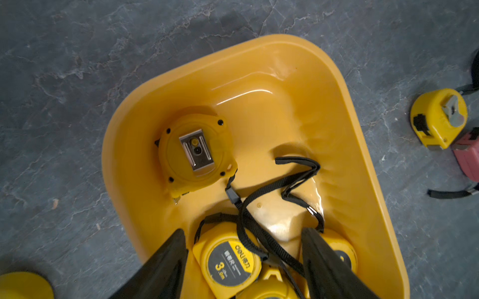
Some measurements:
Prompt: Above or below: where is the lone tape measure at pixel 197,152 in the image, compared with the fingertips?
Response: Above

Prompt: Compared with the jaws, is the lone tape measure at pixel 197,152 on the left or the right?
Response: Left

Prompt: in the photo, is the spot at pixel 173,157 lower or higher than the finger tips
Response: Higher

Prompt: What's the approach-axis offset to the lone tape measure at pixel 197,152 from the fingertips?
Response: Around 5.8 cm

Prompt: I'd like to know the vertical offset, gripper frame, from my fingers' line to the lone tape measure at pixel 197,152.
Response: 2.1 cm up

